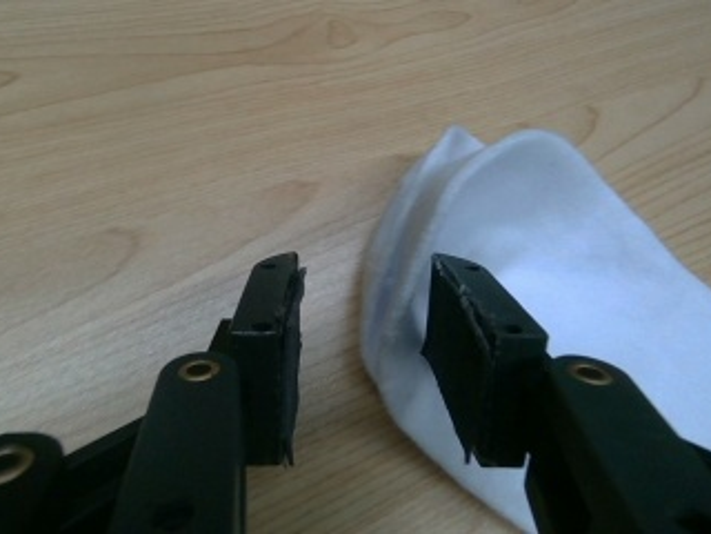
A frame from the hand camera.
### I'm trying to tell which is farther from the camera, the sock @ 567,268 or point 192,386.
The sock @ 567,268.

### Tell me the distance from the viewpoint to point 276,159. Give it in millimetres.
141 millimetres.

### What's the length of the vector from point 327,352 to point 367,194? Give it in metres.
0.050 metres.

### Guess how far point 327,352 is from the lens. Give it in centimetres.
11.7 centimetres.

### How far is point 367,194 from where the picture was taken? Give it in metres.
0.143 metres.

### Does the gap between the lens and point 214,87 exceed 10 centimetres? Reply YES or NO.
YES.

